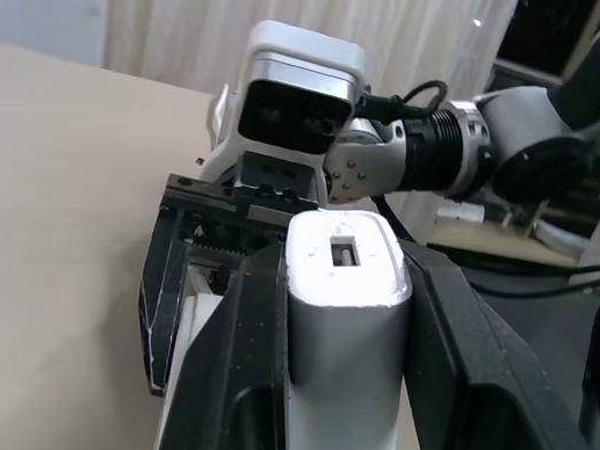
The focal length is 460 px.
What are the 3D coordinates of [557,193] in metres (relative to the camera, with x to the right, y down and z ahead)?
(0.172, -0.021, 0.305)

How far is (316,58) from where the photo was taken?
171 mm

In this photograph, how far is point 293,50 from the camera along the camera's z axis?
17.0 cm

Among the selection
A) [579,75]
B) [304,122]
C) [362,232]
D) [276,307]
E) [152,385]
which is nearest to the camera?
[276,307]

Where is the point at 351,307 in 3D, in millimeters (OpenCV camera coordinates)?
(8, 14, 76)

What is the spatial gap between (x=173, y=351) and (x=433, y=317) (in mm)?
87

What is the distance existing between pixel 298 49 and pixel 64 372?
0.143 m

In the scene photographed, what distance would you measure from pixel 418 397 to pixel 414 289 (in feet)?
0.059

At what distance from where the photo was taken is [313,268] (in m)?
0.084

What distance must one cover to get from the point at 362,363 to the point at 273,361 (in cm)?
2.5

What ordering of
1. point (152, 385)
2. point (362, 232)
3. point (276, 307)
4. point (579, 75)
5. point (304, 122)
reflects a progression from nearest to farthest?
point (276, 307) → point (362, 232) → point (152, 385) → point (304, 122) → point (579, 75)

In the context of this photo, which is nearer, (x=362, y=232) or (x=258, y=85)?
(x=362, y=232)

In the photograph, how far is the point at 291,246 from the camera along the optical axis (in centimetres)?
9.2

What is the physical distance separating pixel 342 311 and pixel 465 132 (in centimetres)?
25.3

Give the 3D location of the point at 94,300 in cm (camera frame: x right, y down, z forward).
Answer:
(-8.6, 3.2, 19.0)

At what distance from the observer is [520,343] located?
0.217 feet

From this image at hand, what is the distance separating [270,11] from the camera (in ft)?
4.484

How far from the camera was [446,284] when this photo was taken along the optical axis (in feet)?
0.255

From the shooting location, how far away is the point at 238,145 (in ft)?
0.644

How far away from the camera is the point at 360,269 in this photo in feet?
0.276

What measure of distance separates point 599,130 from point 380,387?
0.272 meters

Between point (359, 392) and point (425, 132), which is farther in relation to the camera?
point (425, 132)

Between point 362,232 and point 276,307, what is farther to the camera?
point 362,232
